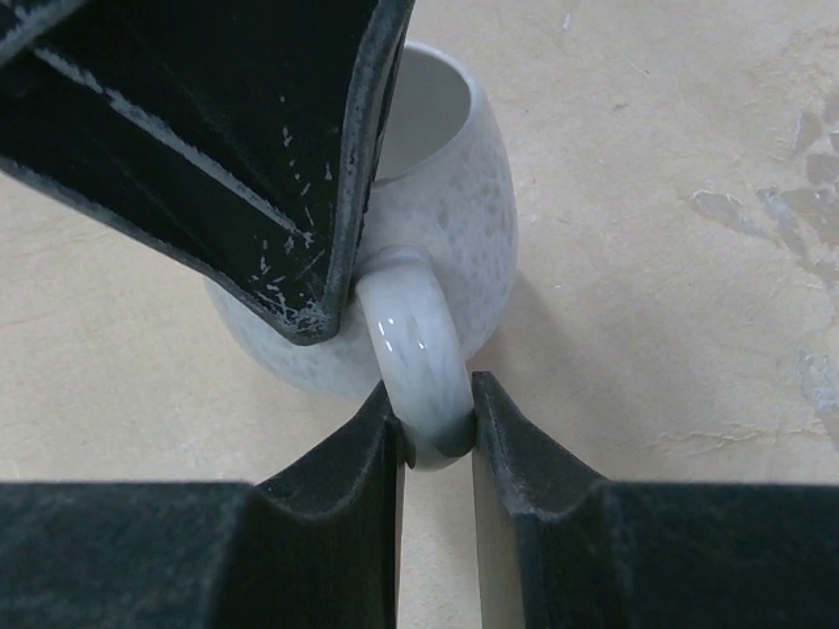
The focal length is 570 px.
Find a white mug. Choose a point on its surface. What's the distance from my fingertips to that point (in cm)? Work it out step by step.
Where the fingertips would meet: pixel (439, 382), depth ≈ 15.0 cm
White mug: pixel (437, 248), depth ≈ 13.2 cm
Ahead = object depth - fingertip depth = 13.2 - 15.0 = -1.8 cm
Right of the fingertips ≈ 0.0 cm
Down from the fingertips ≈ -3.3 cm
Straight-line distance = sqrt(ahead^2 + right^2 + down^2) = sqrt((-1.8)^2 + 0.0^2 + (-3.3)^2) = 3.8 cm
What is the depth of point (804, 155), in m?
0.237
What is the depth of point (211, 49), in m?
0.078
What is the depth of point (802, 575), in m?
0.031
